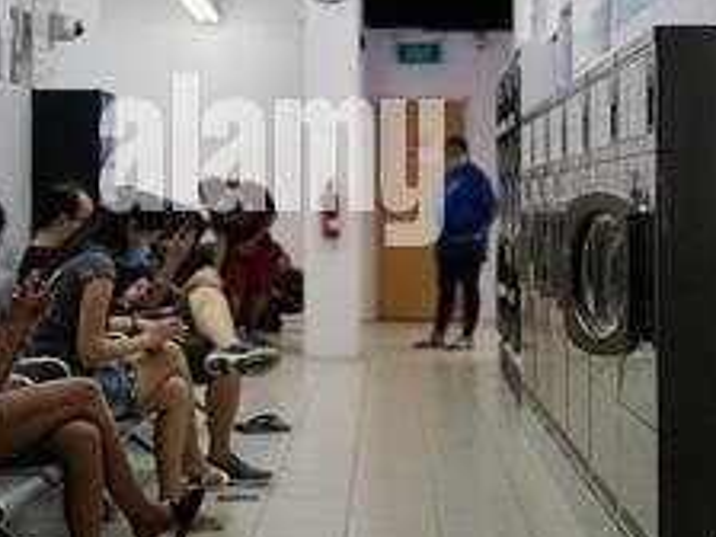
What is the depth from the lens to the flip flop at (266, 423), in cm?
709.2
